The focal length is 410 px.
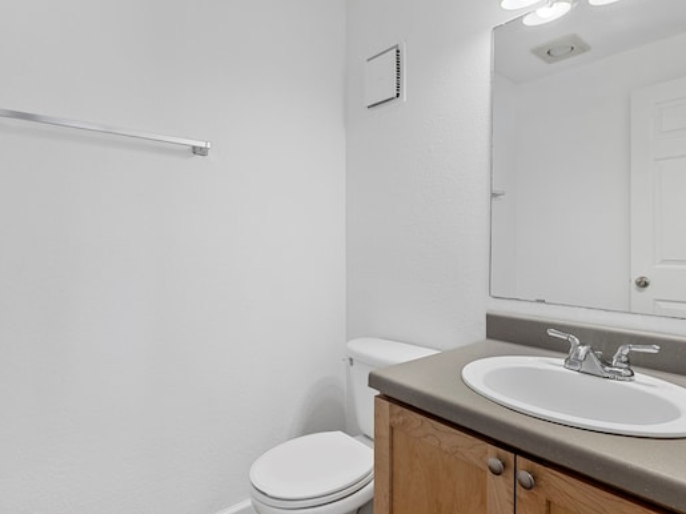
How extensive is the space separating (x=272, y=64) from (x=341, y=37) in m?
0.46

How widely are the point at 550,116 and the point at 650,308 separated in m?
0.67

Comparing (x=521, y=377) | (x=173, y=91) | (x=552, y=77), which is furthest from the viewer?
(x=173, y=91)

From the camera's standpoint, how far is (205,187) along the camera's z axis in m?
1.61

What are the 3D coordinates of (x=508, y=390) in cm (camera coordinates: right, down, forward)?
(45, 36, 108)

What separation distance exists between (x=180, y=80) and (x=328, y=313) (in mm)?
1158

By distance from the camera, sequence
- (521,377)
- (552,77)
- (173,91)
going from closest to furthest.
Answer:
1. (521,377)
2. (552,77)
3. (173,91)

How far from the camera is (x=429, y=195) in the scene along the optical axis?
1634 mm

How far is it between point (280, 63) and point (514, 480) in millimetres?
1745

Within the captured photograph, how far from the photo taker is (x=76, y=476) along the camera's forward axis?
1.37 m

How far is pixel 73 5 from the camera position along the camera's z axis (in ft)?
4.38

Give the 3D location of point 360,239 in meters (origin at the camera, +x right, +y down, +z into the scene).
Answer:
(0.09, -0.09, 1.96)

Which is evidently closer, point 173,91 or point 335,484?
point 335,484

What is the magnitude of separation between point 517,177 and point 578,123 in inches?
9.8

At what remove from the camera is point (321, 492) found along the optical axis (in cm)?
123

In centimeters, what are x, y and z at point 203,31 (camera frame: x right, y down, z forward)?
(-53, -86, 159)

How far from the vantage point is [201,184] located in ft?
5.25

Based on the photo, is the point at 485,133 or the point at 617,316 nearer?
the point at 617,316

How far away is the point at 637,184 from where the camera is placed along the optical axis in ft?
3.60

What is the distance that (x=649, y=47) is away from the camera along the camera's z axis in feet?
3.55

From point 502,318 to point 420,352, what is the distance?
1.17 feet

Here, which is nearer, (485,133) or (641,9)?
(641,9)

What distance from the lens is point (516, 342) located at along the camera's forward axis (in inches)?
52.7
